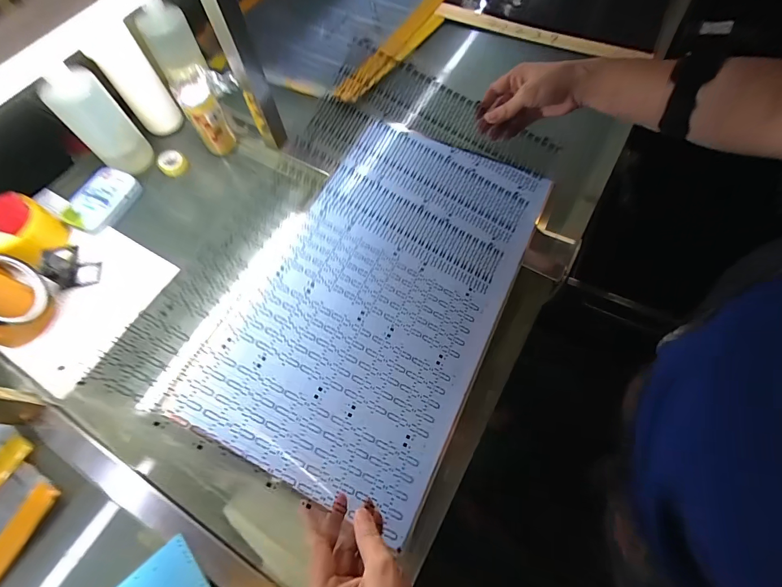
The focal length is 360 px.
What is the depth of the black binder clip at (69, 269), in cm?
50.6
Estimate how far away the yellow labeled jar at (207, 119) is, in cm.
59.4
